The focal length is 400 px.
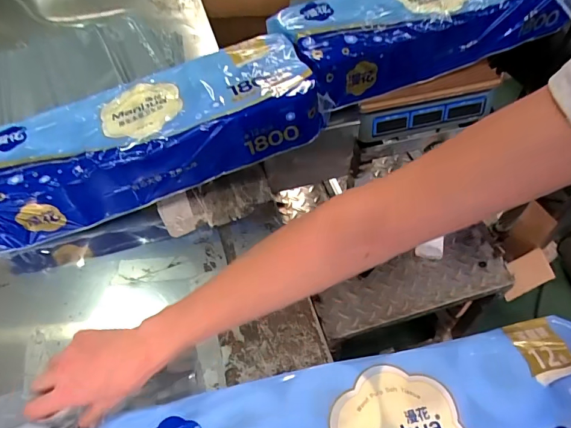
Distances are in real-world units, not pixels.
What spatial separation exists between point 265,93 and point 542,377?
564 millimetres

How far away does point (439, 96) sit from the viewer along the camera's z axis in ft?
2.66

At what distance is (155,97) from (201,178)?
0.16m

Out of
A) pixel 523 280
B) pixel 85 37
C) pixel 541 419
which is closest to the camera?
pixel 541 419

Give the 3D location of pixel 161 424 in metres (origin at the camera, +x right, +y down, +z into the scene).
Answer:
(-0.130, 0.222, 0.409)

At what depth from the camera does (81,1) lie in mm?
1345

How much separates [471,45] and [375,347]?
2.757ft

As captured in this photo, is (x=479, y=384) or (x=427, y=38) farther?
(x=427, y=38)

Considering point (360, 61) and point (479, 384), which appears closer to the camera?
point (479, 384)

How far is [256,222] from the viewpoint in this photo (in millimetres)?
722

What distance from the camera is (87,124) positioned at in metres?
0.68

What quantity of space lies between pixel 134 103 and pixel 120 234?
0.23 m

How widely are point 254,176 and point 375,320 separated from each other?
1.401 ft

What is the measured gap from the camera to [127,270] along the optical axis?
26.27 inches

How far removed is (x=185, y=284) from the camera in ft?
2.15

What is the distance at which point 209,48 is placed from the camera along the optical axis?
119.8cm

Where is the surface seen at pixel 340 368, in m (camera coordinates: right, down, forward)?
(0.064, 0.179, 0.451)

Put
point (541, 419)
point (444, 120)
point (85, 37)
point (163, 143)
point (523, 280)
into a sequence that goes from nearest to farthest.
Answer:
point (541, 419), point (163, 143), point (444, 120), point (85, 37), point (523, 280)

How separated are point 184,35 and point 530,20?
86.1cm

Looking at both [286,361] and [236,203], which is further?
[236,203]

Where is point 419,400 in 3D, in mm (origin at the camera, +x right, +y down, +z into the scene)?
(150, 210, 434)

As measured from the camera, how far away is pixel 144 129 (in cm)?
67.4

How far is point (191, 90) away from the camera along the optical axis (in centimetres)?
71.9
